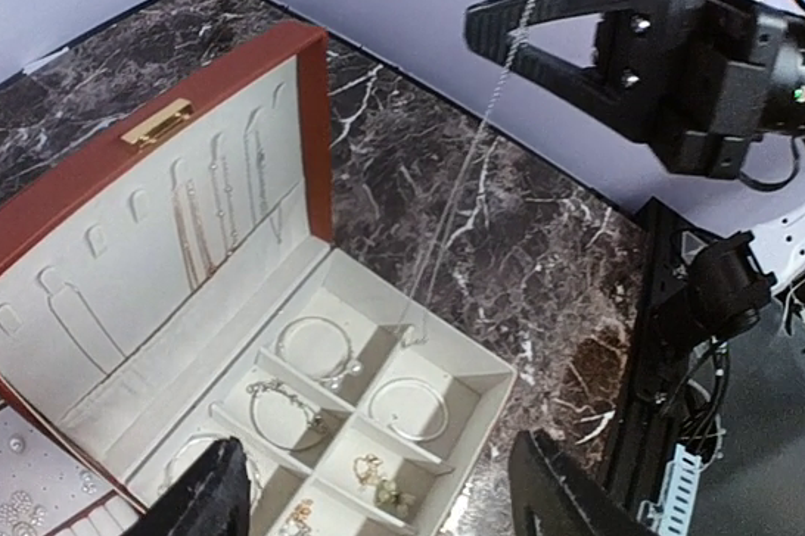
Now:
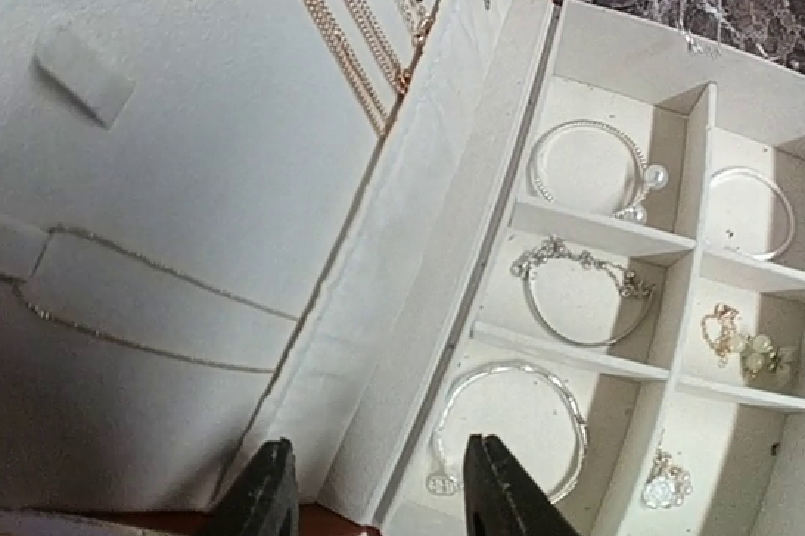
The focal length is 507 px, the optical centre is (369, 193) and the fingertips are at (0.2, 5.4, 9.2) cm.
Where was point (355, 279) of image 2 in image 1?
[157, 351]
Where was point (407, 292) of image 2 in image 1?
[181, 370]
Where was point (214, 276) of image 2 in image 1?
[104, 322]
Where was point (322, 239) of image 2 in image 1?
[148, 326]
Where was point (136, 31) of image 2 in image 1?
[116, 231]
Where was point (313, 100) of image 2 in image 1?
[166, 269]
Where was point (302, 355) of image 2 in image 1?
[122, 374]
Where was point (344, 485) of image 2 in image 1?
[117, 454]
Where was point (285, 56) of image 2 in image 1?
[161, 250]
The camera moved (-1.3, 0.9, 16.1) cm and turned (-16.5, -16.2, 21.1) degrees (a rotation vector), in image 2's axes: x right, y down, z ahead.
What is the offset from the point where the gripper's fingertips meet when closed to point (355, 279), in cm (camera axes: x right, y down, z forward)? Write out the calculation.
Same point in image 1: (157, 351)
Lens distortion: too large to triangulate
Estimated depth ≈ 13.8 cm
Right of the camera = (x − centre x) × depth ÷ focal length = (355 − 369) × 13.8 ÷ 507 = -0.4 cm
Down from the camera = (y − centre y) × depth ÷ focal length = (279 − 193) × 13.8 ÷ 507 = 2.3 cm
From the fingertips = (right, down, depth) − fingertips = (-0.4, 2.3, 13.8) − (0.2, 5.4, 9.2) = (-0.6, -3.1, 4.6) cm
Between the fingers? no
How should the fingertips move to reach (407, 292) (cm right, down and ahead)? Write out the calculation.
Same point in image 1: (181, 370)
Lens distortion: too large to triangulate
Estimated depth ≈ 16.4 cm
Right of the camera = (x − centre x) × depth ÷ focal length = (407 − 369) × 16.4 ÷ 507 = 1.2 cm
Down from the camera = (y − centre y) × depth ÷ focal length = (292 − 193) × 16.4 ÷ 507 = 3.2 cm
From the fingertips = (right, down, depth) − fingertips = (1.2, 3.2, 16.4) − (0.2, 5.4, 9.2) = (1.0, -2.2, 7.2) cm
Between the fingers? no
